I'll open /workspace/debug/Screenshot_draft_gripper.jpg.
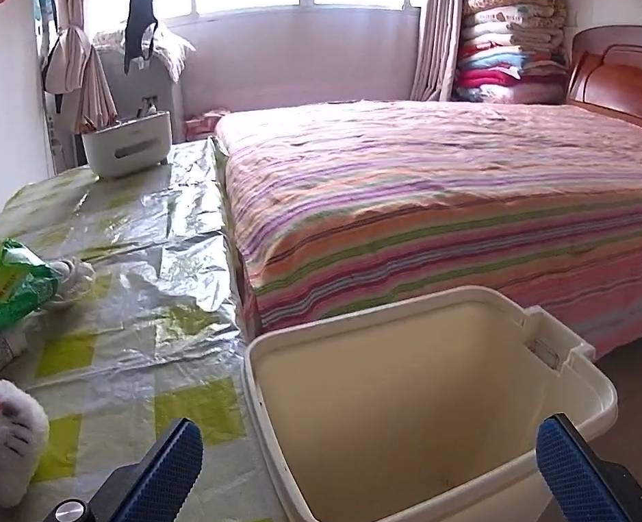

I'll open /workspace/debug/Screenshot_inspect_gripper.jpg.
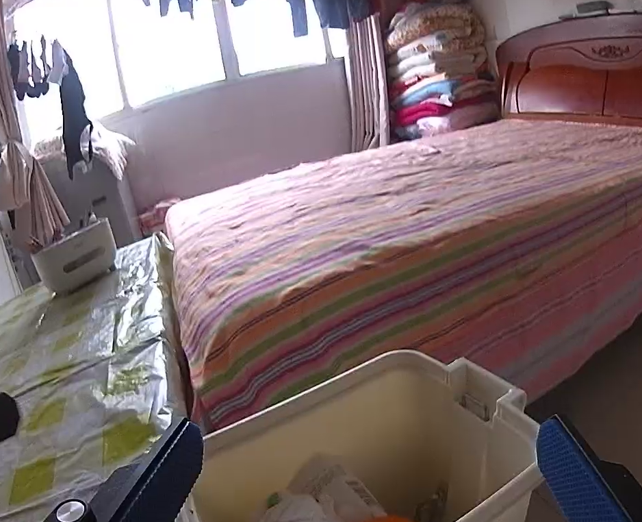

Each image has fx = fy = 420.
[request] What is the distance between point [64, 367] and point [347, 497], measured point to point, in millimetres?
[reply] about 420 mm
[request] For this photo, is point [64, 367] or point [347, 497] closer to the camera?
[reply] point [347, 497]
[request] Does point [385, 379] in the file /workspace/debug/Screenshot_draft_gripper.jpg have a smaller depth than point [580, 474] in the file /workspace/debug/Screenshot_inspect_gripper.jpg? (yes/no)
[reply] no
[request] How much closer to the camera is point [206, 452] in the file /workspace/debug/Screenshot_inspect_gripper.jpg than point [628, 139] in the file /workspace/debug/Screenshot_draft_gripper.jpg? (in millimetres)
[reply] 939 mm
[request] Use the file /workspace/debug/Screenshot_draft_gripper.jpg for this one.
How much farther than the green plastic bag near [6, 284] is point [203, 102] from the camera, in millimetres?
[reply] about 2328 mm
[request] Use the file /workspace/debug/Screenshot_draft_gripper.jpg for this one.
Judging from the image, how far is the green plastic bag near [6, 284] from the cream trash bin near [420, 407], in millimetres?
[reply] about 402 mm
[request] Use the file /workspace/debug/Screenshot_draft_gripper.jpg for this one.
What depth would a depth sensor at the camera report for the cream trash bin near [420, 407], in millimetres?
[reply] about 343 mm
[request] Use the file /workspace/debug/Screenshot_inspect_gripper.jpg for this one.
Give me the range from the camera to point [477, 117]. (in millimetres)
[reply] about 2479 mm
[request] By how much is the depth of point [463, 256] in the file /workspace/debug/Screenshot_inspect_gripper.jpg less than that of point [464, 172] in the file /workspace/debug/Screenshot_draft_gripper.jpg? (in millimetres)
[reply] 87 mm
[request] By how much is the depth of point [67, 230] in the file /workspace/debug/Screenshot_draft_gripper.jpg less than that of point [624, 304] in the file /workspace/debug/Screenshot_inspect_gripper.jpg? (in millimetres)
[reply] 156 mm
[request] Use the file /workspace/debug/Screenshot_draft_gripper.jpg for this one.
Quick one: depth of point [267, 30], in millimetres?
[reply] about 2570 mm
